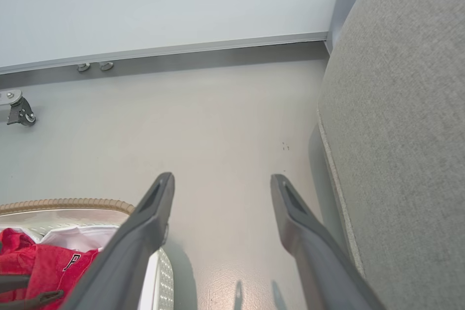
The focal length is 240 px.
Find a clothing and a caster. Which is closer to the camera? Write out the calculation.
Clothing: pixel (41, 265), depth ≈ 28.9 cm
Caster: pixel (16, 110), depth ≈ 55.2 cm
Comparison: 28.9 < 55.2
Closer: clothing
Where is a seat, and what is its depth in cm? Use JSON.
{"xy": [429, 132], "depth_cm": 14.7}
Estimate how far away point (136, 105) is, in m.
0.59
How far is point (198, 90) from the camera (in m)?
0.58
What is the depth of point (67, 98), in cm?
63.6
